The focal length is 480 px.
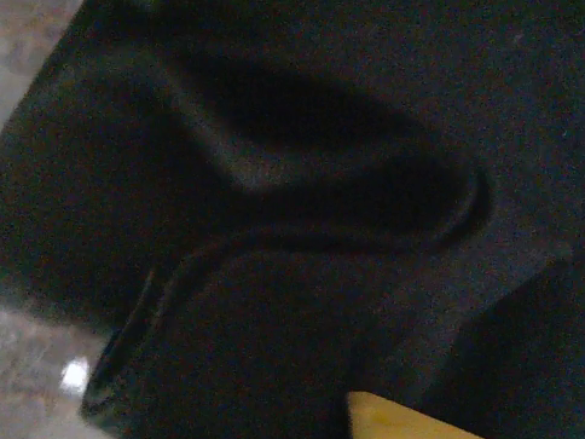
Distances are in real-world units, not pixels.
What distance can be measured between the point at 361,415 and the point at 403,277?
0.036m

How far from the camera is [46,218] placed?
0.086 meters

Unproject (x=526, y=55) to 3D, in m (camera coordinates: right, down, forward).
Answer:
(0.056, -0.040, 0.114)

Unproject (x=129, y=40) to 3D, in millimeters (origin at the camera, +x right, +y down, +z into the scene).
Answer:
(-28, -30, 83)

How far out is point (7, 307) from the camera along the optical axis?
3.27 inches

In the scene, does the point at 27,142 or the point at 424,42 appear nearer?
the point at 27,142

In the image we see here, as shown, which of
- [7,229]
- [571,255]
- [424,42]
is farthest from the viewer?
[571,255]

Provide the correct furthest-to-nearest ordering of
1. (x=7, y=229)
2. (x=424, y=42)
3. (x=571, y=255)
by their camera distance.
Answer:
(x=571, y=255), (x=424, y=42), (x=7, y=229)

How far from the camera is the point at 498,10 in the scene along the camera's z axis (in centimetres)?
10.8

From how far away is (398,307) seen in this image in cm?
11.0

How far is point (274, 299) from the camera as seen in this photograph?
0.096 meters

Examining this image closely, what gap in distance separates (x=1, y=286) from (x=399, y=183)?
3.17 inches

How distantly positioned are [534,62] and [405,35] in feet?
0.123

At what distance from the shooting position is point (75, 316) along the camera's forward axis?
87mm

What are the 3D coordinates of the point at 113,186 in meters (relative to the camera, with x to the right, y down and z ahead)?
(-0.034, -0.006, 0.091)

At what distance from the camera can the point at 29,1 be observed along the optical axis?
0.071m

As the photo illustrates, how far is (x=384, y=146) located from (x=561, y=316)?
3.16 inches

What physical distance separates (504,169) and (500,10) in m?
0.038

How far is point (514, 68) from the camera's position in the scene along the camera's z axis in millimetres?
114

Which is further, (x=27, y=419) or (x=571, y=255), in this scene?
(x=571, y=255)

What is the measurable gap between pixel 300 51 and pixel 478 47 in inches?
1.71

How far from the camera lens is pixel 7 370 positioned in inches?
3.40
